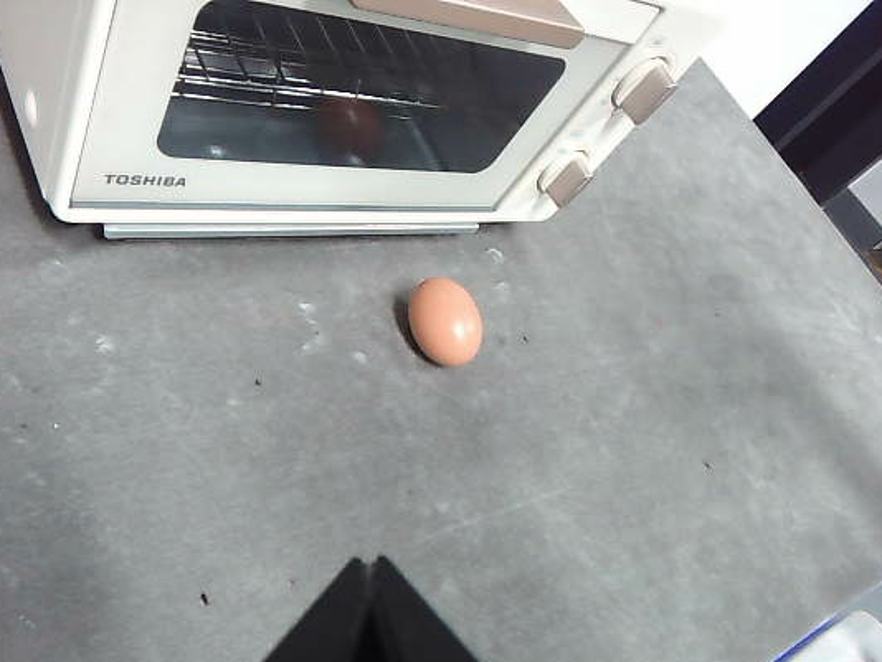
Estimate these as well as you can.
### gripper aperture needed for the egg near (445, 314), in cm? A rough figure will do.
5 cm

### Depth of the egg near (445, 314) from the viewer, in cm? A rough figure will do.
47 cm

